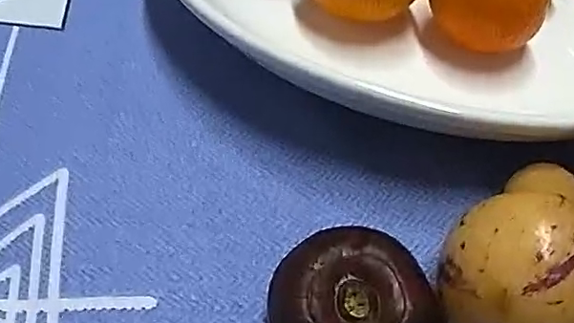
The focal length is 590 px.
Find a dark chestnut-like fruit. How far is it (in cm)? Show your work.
Pixel: (351, 306)
Edge pixels: (266, 306), (437, 306)
Apparent span = 437 − 266 = 171 px
Actual span ≈ 4.3 cm
Distance = focal length × actual span / apparent span = 590 × 4.3 / 171 = 14.8 cm
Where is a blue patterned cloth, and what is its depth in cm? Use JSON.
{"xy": [7, 155], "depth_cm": 18.6}
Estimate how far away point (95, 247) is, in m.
0.168
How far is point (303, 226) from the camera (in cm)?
17.7
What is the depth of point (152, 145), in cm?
19.2
